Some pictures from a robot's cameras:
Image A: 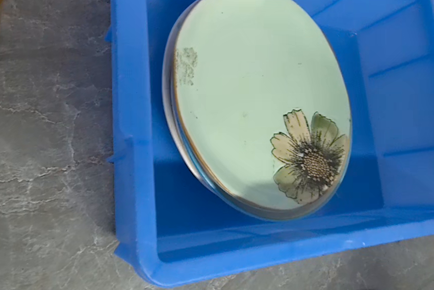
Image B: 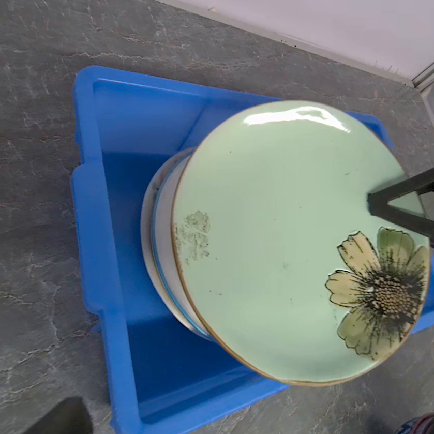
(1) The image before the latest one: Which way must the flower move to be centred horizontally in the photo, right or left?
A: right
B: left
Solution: B
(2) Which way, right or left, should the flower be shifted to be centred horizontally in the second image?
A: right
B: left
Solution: B
